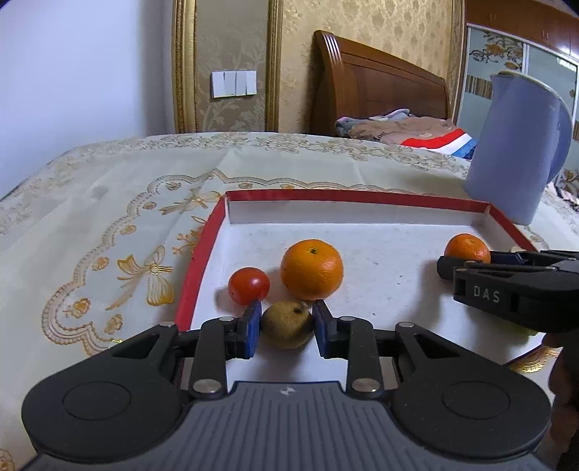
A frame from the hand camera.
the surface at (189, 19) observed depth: 560 millimeters
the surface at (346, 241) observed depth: 245 millimeters
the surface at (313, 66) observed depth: 1018 millimeters
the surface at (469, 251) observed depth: 189 millimeters
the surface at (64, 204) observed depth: 284 millimeters
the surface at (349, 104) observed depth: 1091 millimeters
